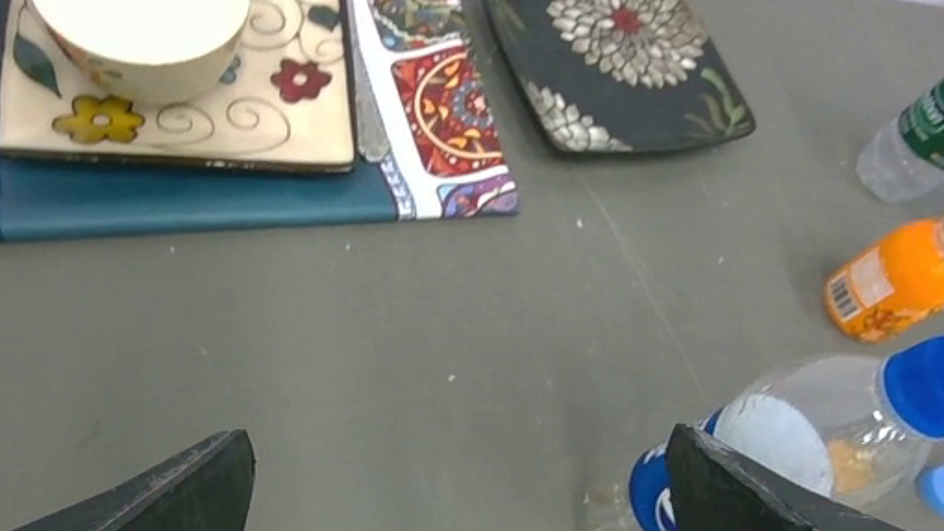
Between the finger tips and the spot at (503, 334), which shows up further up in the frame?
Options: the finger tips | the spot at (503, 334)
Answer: the spot at (503, 334)
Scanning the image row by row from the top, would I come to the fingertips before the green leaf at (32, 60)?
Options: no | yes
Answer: no
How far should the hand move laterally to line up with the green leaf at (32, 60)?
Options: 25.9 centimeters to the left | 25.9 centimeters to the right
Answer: 25.9 centimeters to the left
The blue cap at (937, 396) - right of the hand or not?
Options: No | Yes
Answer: Yes
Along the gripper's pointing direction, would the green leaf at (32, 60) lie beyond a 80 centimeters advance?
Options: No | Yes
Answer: No
